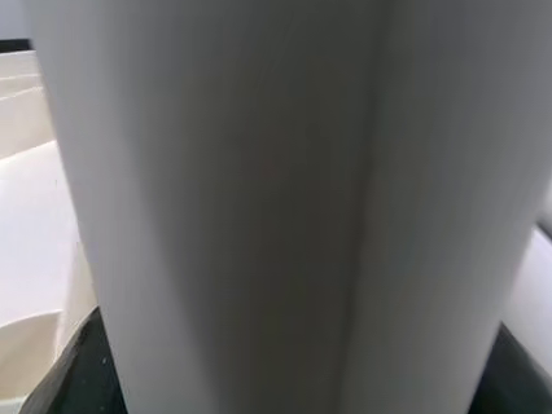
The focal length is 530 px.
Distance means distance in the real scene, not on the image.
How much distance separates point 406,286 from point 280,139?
2.1 centimetres

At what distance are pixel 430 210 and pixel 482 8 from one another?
18 millimetres

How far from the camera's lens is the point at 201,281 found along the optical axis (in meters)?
0.05

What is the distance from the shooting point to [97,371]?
0.195 ft

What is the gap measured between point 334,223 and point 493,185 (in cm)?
1.7

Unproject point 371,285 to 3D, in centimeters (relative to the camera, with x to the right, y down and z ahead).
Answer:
(0.9, 0.8, 5.3)

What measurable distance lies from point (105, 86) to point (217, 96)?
0.037 ft

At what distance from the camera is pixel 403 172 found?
0.05 metres

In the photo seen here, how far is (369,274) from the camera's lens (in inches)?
2.06

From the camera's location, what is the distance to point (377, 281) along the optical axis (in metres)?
0.05

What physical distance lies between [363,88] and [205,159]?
0.01 meters

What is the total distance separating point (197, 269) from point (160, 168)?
1.1 cm

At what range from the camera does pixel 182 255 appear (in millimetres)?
52

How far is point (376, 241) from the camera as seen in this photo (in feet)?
0.17

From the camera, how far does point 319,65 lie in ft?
0.14

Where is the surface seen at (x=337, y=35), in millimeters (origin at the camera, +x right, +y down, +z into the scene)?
(5, -14, 43)

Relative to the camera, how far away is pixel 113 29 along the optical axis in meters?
0.04

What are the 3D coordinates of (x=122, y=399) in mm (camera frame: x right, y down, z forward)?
(-18, 22, 58)
